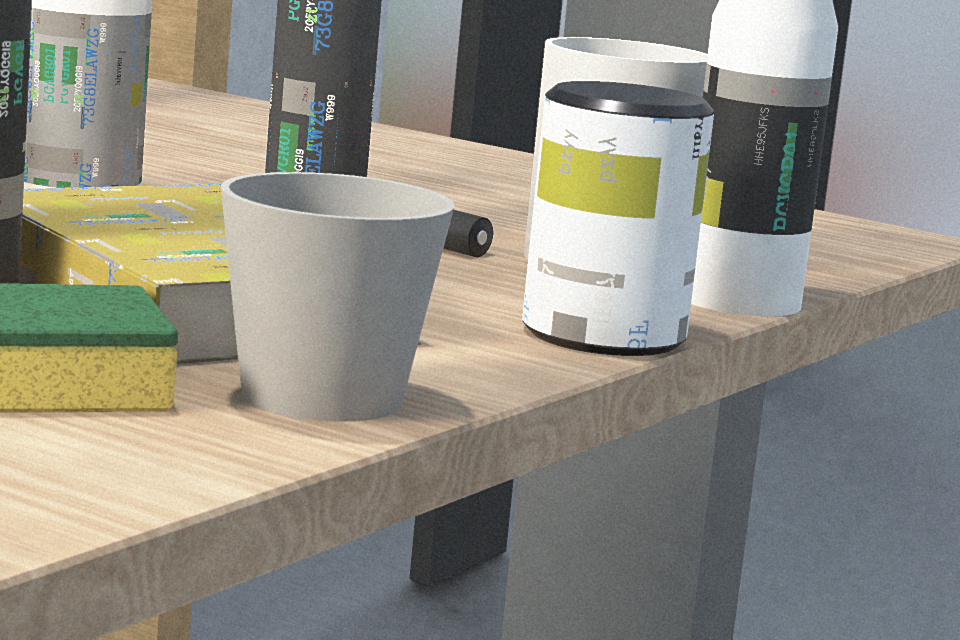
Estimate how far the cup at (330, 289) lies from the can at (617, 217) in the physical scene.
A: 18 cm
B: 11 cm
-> A
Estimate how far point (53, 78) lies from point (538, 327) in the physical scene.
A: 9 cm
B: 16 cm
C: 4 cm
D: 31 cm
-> D
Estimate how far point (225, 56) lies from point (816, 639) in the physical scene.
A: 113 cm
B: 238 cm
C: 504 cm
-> A
